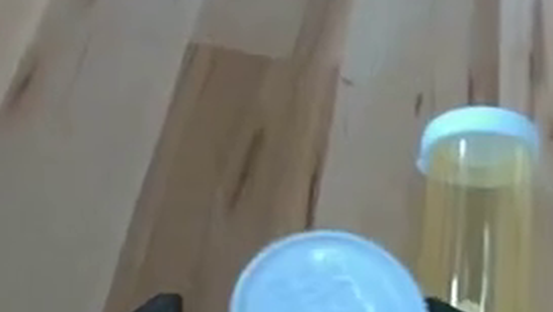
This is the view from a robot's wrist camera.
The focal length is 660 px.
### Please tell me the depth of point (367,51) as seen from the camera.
19.0 centimeters

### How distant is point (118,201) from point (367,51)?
8.2 centimeters

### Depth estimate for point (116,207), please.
15.8 centimeters

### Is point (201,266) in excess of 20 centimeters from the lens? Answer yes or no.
No

